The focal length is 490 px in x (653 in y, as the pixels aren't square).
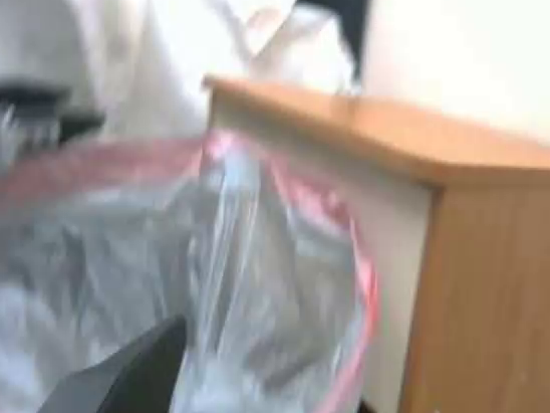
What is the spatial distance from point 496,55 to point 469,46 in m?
0.049

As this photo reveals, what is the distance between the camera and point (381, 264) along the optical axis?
0.375 m

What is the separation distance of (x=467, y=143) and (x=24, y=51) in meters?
0.450

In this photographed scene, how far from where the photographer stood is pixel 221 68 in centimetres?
72.7

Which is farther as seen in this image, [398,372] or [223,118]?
[223,118]

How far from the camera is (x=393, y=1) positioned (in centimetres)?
81.7

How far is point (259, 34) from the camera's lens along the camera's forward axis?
2.420ft

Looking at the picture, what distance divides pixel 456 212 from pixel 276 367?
15.5 cm

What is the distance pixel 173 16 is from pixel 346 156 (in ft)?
1.242

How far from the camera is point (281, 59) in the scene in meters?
0.779

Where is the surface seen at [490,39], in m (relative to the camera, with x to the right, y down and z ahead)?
(0.297, -0.174, 0.658)

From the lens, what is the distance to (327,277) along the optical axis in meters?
0.383

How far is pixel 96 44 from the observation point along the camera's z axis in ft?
1.659

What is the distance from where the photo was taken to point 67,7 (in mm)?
483

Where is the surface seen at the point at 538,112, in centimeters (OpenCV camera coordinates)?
(33.7, -9.2, 59.5)

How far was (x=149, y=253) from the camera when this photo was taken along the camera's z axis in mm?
387

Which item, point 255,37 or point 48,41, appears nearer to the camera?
point 48,41

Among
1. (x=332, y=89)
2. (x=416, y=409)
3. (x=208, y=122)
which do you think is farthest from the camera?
(x=332, y=89)

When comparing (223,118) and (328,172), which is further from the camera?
(223,118)

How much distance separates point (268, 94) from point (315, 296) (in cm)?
21.0

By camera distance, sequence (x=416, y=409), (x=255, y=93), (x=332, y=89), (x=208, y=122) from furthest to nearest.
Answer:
1. (x=332, y=89)
2. (x=208, y=122)
3. (x=255, y=93)
4. (x=416, y=409)

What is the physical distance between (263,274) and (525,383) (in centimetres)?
28.1

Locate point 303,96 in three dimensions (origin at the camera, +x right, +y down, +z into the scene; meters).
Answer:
(0.035, -0.094, 0.578)
